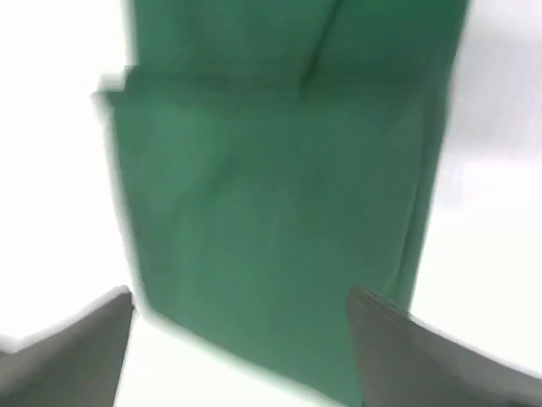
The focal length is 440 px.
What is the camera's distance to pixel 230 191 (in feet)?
0.902

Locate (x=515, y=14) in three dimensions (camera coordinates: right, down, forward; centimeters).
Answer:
(10.0, -7.7, 19.1)

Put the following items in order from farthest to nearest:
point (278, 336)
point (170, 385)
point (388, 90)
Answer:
point (170, 385), point (278, 336), point (388, 90)

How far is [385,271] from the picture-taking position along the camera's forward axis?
239 mm

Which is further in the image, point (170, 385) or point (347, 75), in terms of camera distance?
point (170, 385)

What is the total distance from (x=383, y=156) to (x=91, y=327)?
0.544ft

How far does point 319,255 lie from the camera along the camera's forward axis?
10.10 inches

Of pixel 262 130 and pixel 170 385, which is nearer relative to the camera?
pixel 262 130

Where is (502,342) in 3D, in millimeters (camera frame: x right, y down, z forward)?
(116, 70, 222)

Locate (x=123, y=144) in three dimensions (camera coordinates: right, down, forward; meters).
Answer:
(-0.111, -0.045, 0.325)

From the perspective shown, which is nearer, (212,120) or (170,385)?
(212,120)

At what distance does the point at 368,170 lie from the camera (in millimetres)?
229

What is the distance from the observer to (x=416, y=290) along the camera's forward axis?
0.242m

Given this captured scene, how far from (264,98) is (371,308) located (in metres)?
0.165

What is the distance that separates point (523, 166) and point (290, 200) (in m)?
0.115

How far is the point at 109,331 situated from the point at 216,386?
0.906ft

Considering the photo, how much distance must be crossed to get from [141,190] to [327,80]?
0.538ft

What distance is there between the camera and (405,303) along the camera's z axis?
241 millimetres

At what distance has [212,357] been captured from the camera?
0.354 metres

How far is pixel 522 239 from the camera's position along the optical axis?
20.7 centimetres

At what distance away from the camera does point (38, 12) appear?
1.220ft

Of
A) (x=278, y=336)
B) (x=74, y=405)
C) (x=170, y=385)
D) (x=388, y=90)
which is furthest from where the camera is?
(x=170, y=385)

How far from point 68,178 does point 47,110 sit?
6.6 cm
